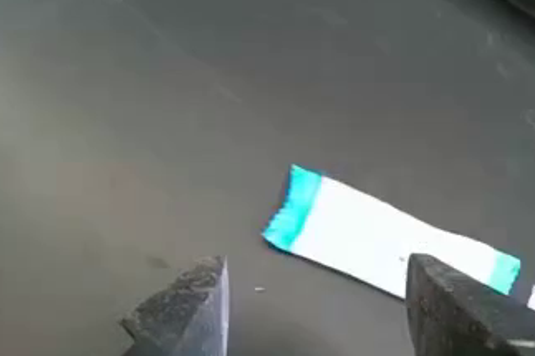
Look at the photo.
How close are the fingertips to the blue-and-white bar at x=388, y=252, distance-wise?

around 11 cm

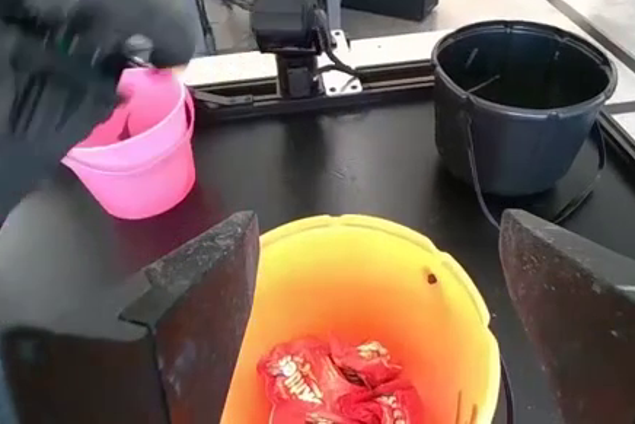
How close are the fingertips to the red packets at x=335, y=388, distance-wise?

around 25 cm

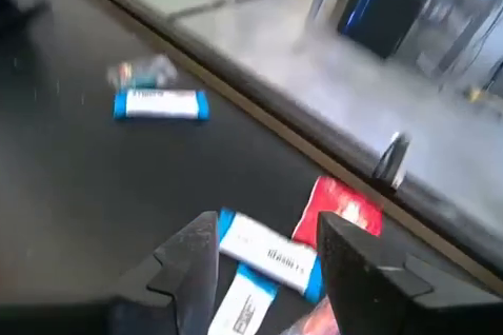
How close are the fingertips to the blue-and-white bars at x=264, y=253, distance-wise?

around 17 cm

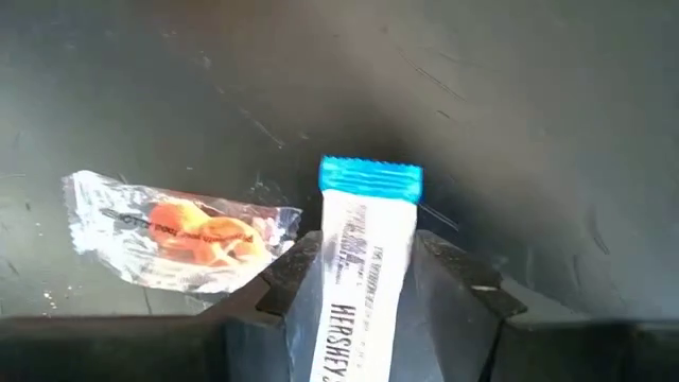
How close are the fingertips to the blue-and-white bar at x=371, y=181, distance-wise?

around 2 cm

